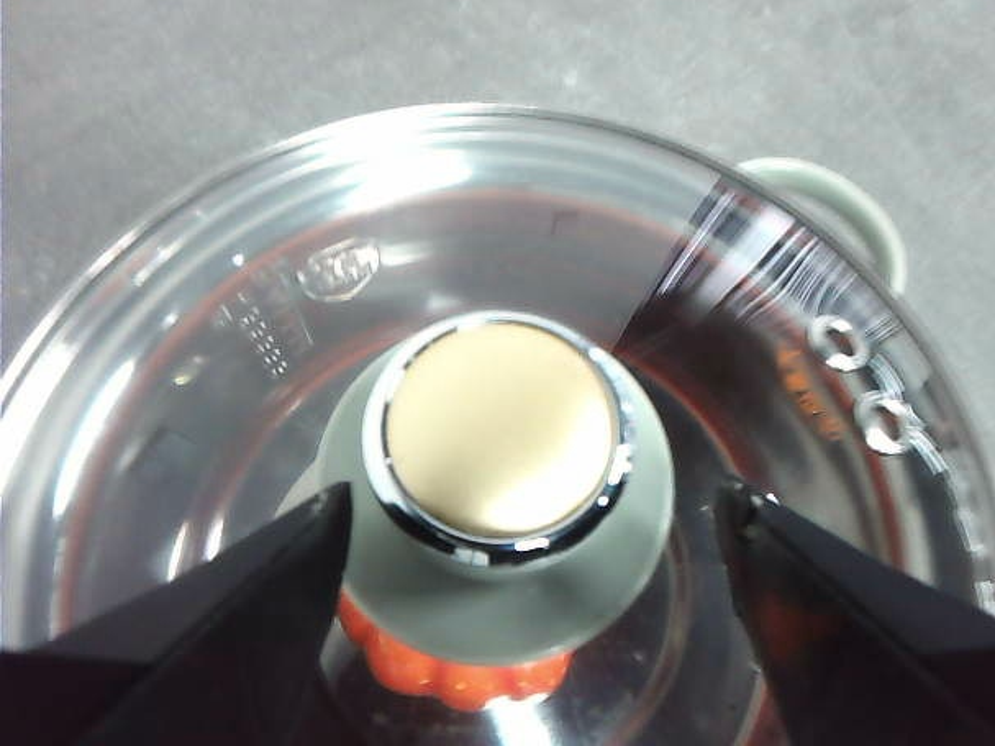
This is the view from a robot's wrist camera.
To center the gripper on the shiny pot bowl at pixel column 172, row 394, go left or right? Left
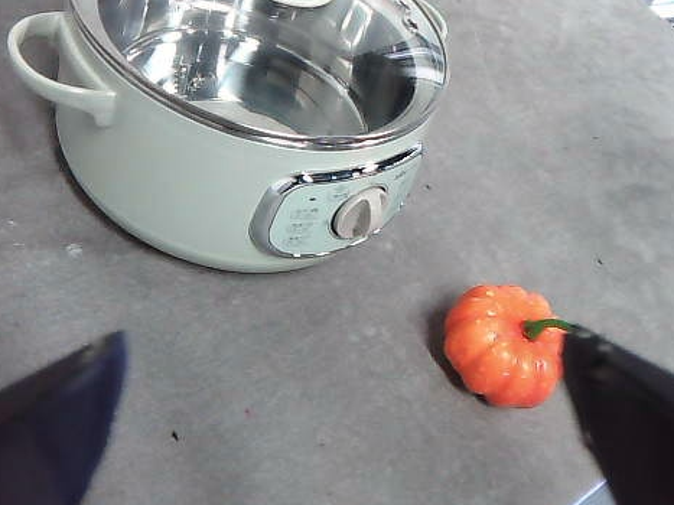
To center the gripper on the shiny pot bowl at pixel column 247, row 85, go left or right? Left
